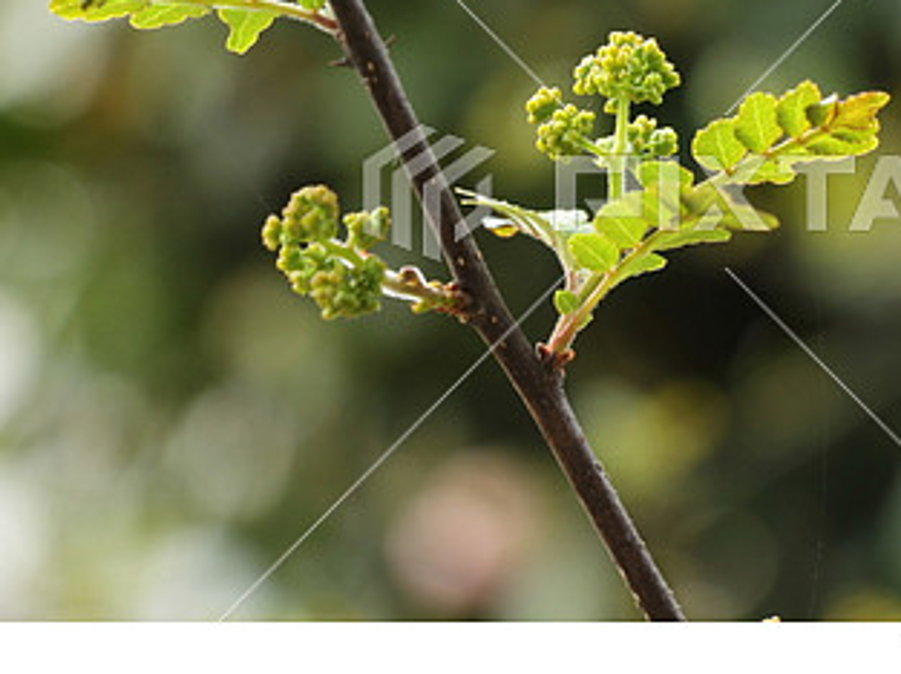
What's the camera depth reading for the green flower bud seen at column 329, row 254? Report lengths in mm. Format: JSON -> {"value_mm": 311}
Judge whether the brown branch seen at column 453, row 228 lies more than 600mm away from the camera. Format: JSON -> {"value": false}
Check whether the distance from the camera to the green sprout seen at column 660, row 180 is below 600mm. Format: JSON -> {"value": true}
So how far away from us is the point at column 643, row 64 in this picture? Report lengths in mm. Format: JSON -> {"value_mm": 328}
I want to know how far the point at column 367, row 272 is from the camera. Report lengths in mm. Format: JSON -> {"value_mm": 311}
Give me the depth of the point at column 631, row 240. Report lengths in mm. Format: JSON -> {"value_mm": 322}
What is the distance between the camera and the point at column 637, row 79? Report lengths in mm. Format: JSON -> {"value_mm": 328}
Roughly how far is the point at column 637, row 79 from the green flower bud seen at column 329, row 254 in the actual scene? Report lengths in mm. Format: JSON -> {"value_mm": 49}
